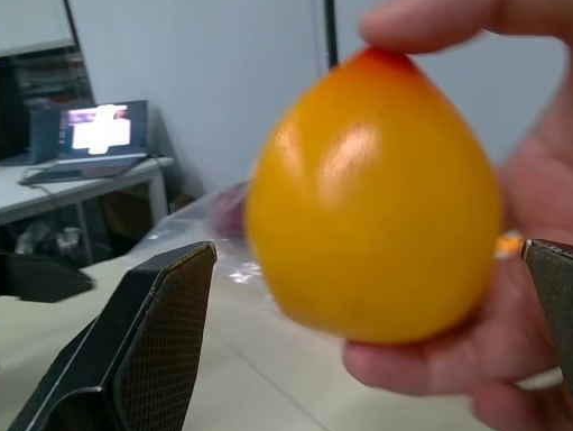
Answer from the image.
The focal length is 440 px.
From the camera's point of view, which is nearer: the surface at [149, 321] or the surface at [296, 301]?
surface at [149, 321]

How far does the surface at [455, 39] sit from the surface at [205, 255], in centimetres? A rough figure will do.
8

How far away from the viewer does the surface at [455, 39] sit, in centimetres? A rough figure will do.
11

